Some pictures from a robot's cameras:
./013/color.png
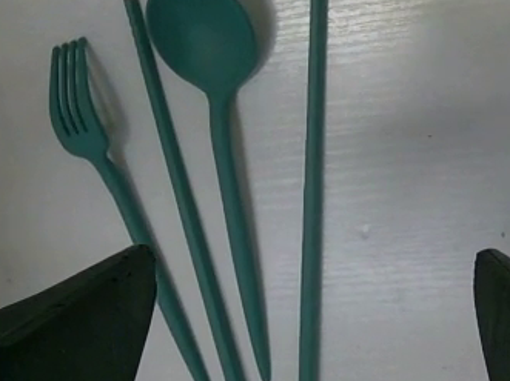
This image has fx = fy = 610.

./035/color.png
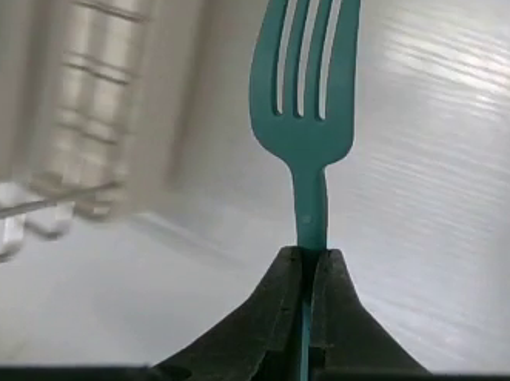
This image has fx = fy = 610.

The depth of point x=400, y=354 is 8.0 centimetres.
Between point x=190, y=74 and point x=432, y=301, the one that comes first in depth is point x=432, y=301.
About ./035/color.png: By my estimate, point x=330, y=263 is 12.7 centimetres from the camera.
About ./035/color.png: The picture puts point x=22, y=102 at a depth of 23.9 centimetres.
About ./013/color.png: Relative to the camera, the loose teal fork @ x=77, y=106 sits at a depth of 25.6 centimetres.
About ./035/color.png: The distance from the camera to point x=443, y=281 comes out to 26.7 centimetres.
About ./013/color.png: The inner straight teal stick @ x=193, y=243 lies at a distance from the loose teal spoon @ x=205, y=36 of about 9.0 centimetres.
